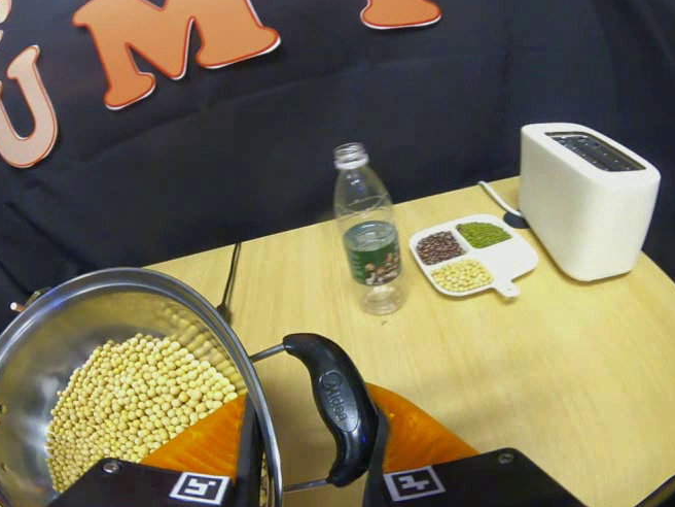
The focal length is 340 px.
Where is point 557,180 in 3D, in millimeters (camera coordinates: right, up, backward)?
(277, 97, -333)

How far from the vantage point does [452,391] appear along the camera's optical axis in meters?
0.298

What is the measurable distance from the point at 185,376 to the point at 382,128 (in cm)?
59.7

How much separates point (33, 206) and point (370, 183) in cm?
88.1

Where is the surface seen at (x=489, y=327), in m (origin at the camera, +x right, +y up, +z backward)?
(0.181, -0.098, -0.351)

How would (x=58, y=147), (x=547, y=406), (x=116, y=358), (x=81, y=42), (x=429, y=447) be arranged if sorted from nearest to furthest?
(x=429, y=447), (x=116, y=358), (x=547, y=406), (x=81, y=42), (x=58, y=147)

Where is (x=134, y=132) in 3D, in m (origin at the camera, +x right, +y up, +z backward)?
(-0.404, 0.278, -0.529)

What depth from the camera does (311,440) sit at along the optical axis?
10.82 inches

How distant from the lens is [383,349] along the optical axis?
36.6 cm

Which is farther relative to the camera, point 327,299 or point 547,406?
point 327,299

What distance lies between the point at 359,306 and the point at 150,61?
23.93 inches

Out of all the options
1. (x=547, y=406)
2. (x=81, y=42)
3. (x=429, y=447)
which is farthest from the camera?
(x=81, y=42)

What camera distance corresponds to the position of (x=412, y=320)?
39.1 centimetres

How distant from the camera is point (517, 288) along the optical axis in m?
0.357

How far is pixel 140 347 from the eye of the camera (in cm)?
20.1

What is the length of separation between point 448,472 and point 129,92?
72.1 cm

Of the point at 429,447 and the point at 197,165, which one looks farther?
the point at 197,165

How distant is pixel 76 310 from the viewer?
0.188 meters

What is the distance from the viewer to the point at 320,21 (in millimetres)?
447

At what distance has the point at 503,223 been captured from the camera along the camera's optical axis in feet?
1.536

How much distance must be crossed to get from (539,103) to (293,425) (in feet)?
2.745

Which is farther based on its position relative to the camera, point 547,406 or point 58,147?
point 58,147

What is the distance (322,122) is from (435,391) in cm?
54.2
